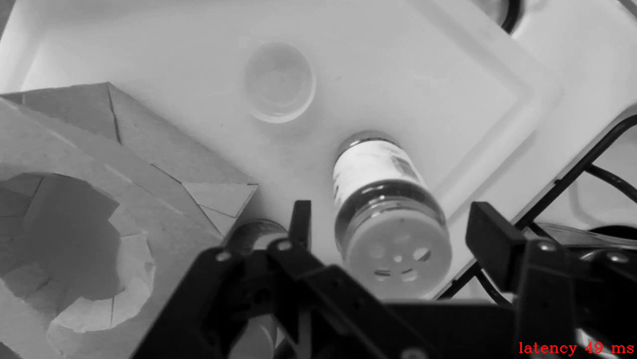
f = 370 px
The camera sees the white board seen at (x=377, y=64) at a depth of 210 mm.
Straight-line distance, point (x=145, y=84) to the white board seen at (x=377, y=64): 139 mm.
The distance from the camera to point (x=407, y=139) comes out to 223 mm.
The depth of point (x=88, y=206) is 233 mm.
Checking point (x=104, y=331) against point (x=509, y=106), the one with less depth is point (x=104, y=331).
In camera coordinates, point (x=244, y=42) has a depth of 209 mm.
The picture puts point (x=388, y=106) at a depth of 217 mm.
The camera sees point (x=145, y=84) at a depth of 219 mm.
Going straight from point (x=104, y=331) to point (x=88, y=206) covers 88 mm.
